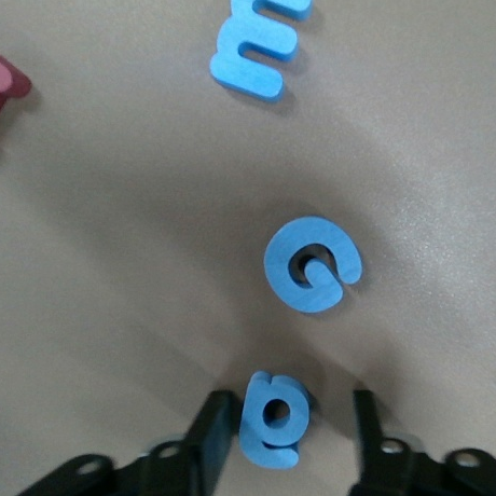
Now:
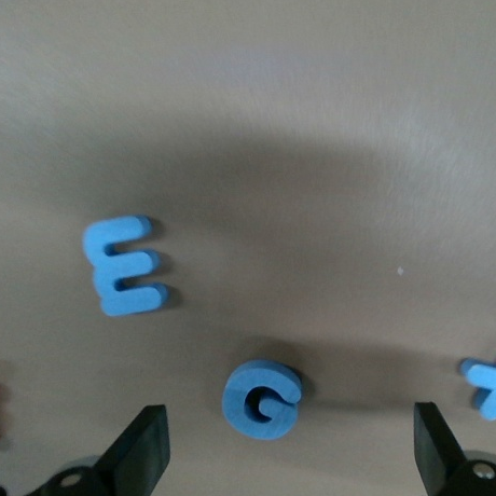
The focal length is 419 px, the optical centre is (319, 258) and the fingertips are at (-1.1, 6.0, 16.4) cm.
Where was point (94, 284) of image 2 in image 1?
[220, 31]
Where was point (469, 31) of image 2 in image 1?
out of view
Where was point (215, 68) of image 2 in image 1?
out of view
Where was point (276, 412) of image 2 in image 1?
[322, 283]
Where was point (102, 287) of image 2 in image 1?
[226, 41]
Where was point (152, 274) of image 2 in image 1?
[283, 58]
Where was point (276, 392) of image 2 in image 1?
[334, 260]
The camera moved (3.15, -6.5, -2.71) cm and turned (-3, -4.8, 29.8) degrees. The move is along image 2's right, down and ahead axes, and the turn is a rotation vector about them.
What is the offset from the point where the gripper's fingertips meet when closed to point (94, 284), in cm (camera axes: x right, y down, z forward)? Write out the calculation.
Same point in image 1: (220, 31)
Lens distortion: small
With the camera's turn undone = (220, 31) rotated by (3, 4.8, -29.8) degrees = (149, 81)
Disparity in y = 81 - 284 = -203 px
Pixels from centre = 81 - 258 = -177 px
Depth = (focal length * move down - pixels from centre * move ahead) / disparity = (419 * (-6.5) - (-177) * (-2.71)) / (-203) = (-2723.5 - 479.67) / (-203) = -3203.17 / (-203) = 15.8 cm
Right of the camera = (x - centre x) * depth / focal length = (94 - 319) * 15.8 / 419 = -8.5 cm
Down from the camera = (y - centre y) * depth / focal length = (284 - 258) * 15.8 / 419 = 1.0 cm
Offset = (right, down, depth) - fingertips = (-8.5, 1.0, 15.8) - (-1.1, 6.0, 16.4) = (-7.4, -5.0, -0.6) cm
Is that point where the fingertips would close? no
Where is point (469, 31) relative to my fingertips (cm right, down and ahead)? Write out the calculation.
Same point in image 1: out of view, so can't triangulate
Depth ~ 14.5 cm
Right of the camera = (x - centre x) * depth / focal length = (469 - 319) * 14.5 / 419 = 5.2 cm
Down from the camera = (y - centre y) * depth / focal length = (31 - 258) * 14.5 / 419 = -7.9 cm
Offset = (right, down, depth) - fingertips = (5.2, -7.9, 14.5) - (-1.1, 6.0, 16.4) = (6.3, -13.9, -1.9) cm
Is that point where the fingertips would close? no
